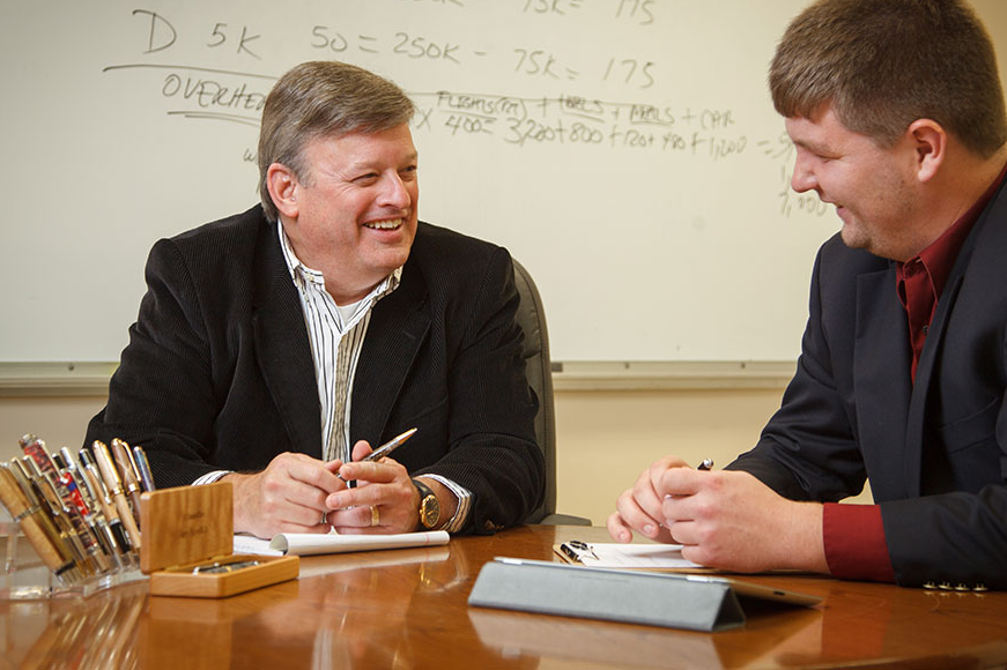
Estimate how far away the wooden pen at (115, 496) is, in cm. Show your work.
Edge pixels: (97, 440), (139, 550)
Real size parallel to the image plane ≈ 13.3 cm
Size in pixels = √((139 - 97)² + (550 - 440)²) = 118 px
Focal length ≈ 1100 px
Depth = focal length · real size / size in pixels = 1100 · 13.3 / 118 = 124.0 cm
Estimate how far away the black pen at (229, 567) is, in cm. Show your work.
Edge pixels: (192, 570), (259, 563)
Real size parallel to the image plane ≈ 7.4 cm
Size in pixels = √((259 - 192)² + (570 - 563)²) = 67 px
Depth = focal length · real size / size in pixels = 1100 · 7.4 / 67 = 121.5 cm
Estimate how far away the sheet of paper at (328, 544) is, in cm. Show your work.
Edge pixels: (233, 546), (449, 541)
Real size parallel to the image plane ≈ 28.9 cm
Size in pixels = √((449 - 233)² + (546 - 541)²) = 216 px
Depth = focal length · real size / size in pixels = 1100 · 28.9 / 216 = 147.2 cm
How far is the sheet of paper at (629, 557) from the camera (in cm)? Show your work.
Edge pixels: (557, 548), (701, 566)
Real size parallel to the image plane ≈ 18.4 cm
Size in pixels = √((701 - 557)² + (566 - 548)²) = 145 px
Depth = focal length · real size / size in pixels = 1100 · 18.4 / 145 = 139.6 cm
